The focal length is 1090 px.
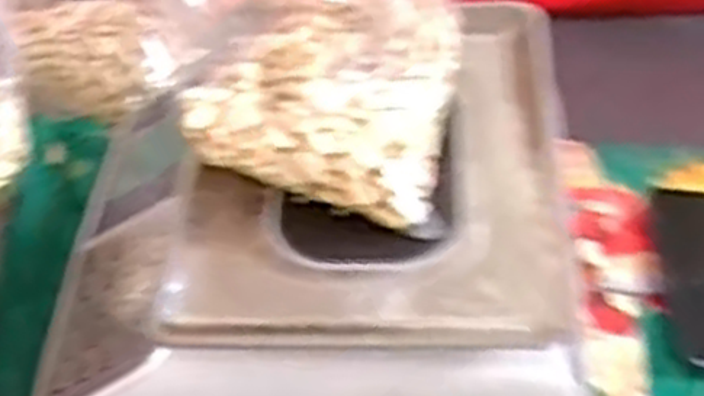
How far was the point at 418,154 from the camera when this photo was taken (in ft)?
2.27

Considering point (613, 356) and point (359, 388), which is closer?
point (359, 388)

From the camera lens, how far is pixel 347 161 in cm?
67.8

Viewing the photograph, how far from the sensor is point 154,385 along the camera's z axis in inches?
25.60

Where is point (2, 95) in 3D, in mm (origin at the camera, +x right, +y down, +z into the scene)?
(-264, -78, 823)

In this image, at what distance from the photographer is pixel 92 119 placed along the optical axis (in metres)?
0.98

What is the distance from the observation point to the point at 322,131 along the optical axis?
677mm

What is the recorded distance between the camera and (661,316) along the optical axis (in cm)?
75.8

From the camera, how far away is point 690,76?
4.683 feet

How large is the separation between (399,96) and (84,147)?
0.36 metres

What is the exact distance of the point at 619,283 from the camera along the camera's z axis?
77.5cm

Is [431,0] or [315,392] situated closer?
[315,392]

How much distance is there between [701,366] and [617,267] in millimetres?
99

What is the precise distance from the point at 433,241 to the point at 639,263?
0.20 metres

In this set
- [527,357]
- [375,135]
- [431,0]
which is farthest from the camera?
[431,0]

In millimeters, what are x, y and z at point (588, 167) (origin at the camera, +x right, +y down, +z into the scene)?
(192, -25, 889)

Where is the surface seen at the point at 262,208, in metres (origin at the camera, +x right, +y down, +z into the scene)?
(-0.059, 0.007, 0.715)

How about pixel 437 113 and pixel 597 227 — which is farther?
pixel 597 227

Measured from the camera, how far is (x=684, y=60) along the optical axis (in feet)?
4.69

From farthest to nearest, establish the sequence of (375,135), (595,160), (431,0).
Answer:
(595,160) > (431,0) > (375,135)

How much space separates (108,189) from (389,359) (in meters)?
0.34

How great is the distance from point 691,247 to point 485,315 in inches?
10.45

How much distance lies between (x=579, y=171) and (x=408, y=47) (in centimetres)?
22.5
